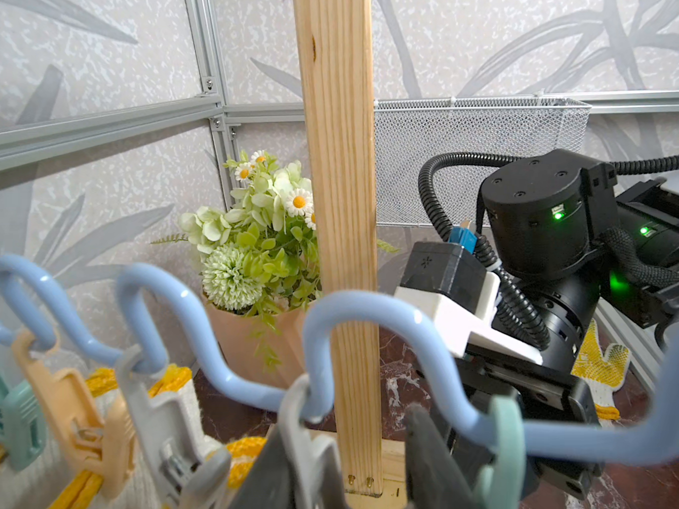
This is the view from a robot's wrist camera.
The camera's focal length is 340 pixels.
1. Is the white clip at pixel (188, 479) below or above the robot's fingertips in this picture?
Below
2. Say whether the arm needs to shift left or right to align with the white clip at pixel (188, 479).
Left
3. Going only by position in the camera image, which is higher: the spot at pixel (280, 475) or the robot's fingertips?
The robot's fingertips
